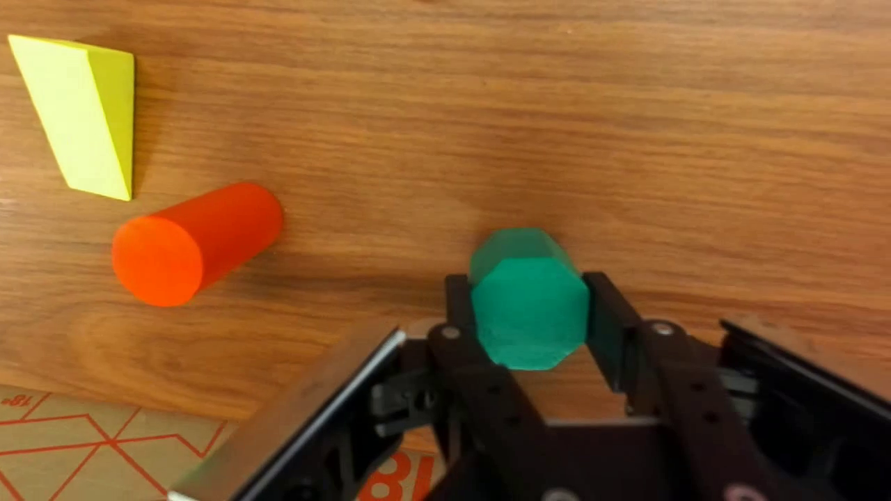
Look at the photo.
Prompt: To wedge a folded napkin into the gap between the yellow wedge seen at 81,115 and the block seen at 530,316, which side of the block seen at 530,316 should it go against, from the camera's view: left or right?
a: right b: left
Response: b

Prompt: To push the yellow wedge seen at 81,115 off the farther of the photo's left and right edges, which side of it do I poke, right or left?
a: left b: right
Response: a

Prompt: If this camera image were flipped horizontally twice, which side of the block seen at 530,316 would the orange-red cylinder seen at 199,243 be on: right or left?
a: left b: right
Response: a

